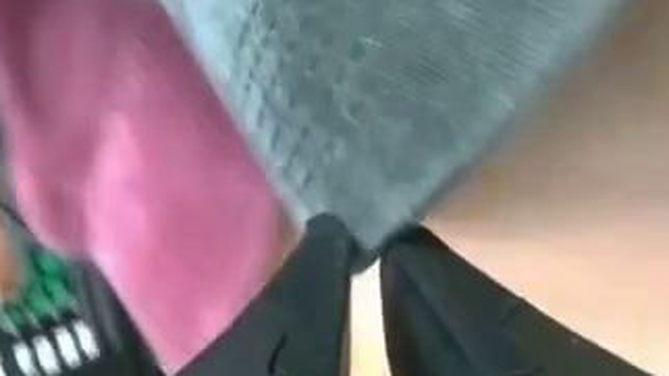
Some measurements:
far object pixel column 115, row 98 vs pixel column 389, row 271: pixel column 115, row 98
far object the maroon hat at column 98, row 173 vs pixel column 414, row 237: maroon hat at column 98, row 173
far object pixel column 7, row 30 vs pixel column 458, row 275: pixel column 7, row 30
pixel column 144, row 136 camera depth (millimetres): 211
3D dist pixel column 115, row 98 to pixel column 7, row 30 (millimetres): 42
